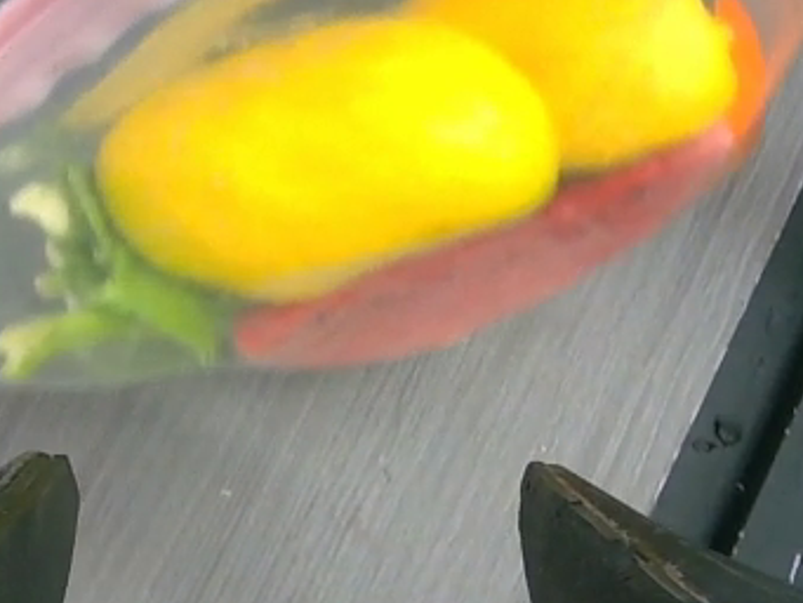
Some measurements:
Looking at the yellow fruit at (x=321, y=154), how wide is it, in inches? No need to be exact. 2
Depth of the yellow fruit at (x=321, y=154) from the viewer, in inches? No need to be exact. 8
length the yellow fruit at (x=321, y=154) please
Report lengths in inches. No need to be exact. 4
